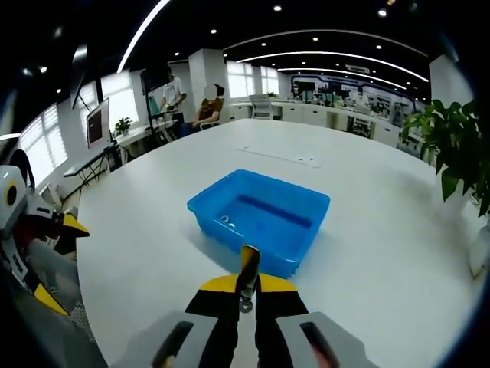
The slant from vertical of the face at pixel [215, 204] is 10 deg.
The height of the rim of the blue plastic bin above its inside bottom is 5.0 cm.
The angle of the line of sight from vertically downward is 59 deg.
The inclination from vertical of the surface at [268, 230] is 89 deg.
